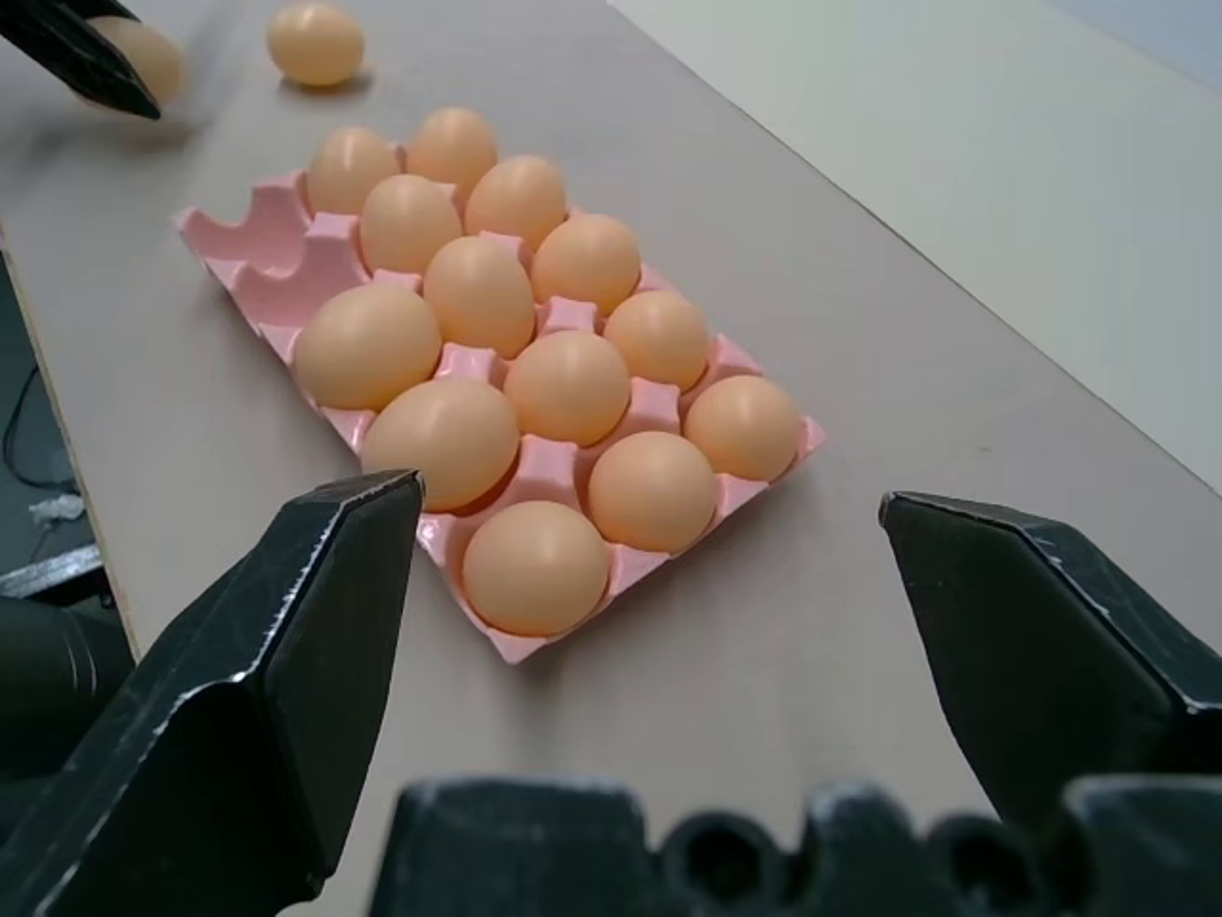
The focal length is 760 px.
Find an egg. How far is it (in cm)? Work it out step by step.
Location: (537, 562)
Edges: (463, 568), (608, 568)
Size in the image = 608 - 463 = 145 px
Actual size ≈ 4.1 cm
Depth = focal length · actual size / size in the image = 760 · 4.1 / 145 = 21.5 cm
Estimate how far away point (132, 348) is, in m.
0.285
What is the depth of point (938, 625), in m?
0.089
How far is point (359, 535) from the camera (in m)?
0.076
